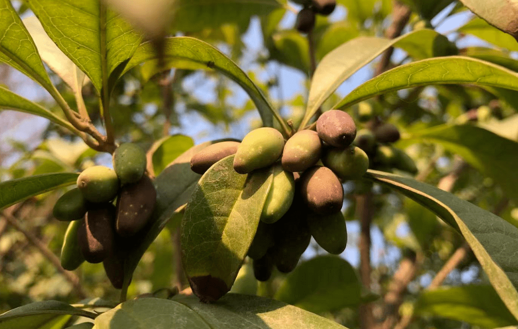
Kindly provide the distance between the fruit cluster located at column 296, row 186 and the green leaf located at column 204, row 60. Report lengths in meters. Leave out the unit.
0.052
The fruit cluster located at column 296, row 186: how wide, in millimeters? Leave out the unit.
48
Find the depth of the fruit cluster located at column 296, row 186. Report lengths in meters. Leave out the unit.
0.212
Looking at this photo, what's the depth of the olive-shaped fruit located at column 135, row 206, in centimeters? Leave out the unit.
21.3
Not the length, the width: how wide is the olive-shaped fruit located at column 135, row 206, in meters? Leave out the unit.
0.010
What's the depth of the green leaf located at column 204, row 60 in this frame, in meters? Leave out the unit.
0.235
